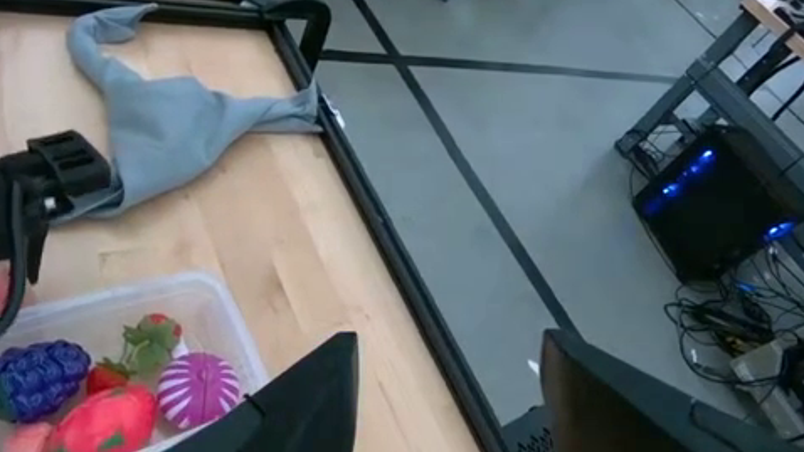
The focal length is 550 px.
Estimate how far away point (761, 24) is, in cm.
211.5
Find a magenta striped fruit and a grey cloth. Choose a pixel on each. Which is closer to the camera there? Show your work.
Magenta striped fruit: pixel (197, 382), depth ~ 37.2 cm
Grey cloth: pixel (179, 121), depth ~ 49.7 cm
Comparison: 37.2 < 49.7
Closer: magenta striped fruit
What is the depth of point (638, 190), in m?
2.56
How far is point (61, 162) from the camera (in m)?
0.34
